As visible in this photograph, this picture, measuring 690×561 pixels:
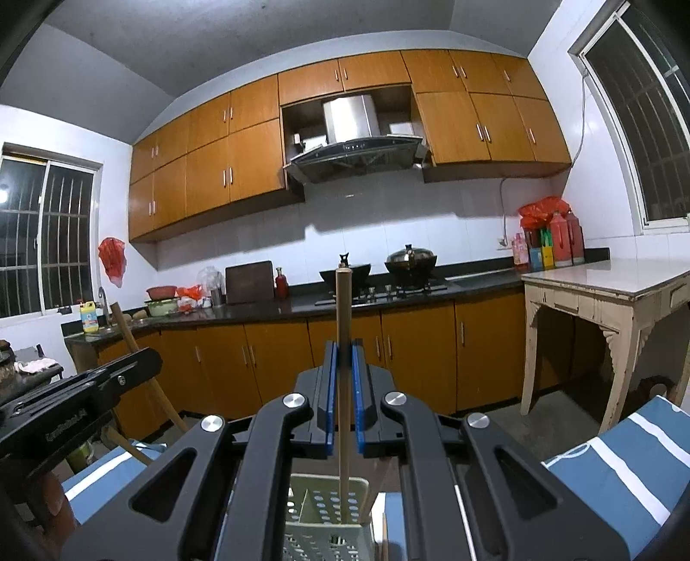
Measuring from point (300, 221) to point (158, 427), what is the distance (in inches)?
73.39

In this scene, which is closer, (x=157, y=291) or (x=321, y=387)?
(x=321, y=387)

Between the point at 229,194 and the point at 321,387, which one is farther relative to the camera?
the point at 229,194

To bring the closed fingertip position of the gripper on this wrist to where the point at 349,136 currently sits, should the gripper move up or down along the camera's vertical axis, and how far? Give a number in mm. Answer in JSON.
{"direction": "up", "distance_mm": 954}

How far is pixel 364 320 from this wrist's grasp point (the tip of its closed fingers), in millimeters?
1218

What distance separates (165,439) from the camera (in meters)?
1.247

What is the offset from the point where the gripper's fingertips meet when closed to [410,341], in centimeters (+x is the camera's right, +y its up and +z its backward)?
(33.2, -27.5, -117.5)

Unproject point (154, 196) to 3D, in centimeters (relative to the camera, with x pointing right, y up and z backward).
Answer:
(-160.1, 70.2, -173.6)

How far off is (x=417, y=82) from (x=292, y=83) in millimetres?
867

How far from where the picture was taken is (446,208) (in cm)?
176.8

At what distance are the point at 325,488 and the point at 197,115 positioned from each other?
7.913 ft

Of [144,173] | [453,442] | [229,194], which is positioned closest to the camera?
[453,442]

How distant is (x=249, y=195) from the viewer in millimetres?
1593

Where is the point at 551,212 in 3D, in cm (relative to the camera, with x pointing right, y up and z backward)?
(142.4, 46.9, -138.1)

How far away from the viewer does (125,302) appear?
174.8cm

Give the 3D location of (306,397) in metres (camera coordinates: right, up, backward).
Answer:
(-0.012, -0.037, -0.079)

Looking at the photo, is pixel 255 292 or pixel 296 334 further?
pixel 255 292

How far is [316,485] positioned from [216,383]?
1601 mm

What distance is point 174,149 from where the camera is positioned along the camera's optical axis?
167.8 centimetres

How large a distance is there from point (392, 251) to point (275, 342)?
99.7 centimetres

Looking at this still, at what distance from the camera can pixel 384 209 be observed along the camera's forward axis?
6.028 feet

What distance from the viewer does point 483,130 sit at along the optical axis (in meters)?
1.335

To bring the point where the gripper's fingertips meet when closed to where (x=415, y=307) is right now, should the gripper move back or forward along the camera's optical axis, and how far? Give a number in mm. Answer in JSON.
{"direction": "forward", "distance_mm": 1161}

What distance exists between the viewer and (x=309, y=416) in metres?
0.075

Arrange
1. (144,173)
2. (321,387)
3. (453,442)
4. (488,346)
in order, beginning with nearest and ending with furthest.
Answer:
(453,442) < (321,387) < (488,346) < (144,173)

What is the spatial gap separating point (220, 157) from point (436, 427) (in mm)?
2014

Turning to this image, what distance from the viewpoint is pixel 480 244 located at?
68.60 inches
